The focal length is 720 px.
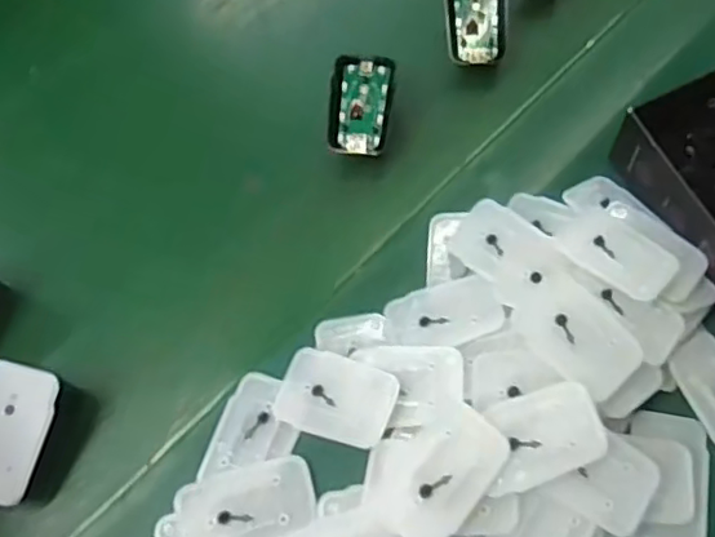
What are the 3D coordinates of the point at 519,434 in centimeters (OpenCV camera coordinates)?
(8.6, 8.7, 37.9)

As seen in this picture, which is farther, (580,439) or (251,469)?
(251,469)

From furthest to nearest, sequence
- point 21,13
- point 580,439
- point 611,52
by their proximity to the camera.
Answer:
point 21,13 > point 611,52 > point 580,439

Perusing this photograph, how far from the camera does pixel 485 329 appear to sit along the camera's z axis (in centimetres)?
41.6

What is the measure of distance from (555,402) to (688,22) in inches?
13.80

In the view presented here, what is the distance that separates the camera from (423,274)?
0.454 meters

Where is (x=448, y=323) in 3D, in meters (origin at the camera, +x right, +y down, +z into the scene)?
(0.055, 0.032, 0.428)

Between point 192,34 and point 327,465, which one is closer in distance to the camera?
point 327,465

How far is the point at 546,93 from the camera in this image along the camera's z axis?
515 mm

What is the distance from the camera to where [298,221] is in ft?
1.617

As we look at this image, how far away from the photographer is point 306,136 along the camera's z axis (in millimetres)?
513

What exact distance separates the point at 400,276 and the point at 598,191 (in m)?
0.143

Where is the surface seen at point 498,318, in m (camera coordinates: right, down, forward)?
(0.083, 0.029, 0.416)

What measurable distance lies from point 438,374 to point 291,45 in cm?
28.2

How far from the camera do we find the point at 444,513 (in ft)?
1.193

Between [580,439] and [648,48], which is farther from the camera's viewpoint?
[648,48]

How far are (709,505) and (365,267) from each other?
245mm

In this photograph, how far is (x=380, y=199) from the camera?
1.610 ft

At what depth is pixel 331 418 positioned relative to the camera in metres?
0.421

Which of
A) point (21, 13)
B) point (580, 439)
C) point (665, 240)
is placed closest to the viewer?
point (580, 439)

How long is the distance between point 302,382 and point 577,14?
0.354 metres

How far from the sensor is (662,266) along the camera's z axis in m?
0.402

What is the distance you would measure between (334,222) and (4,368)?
203 mm
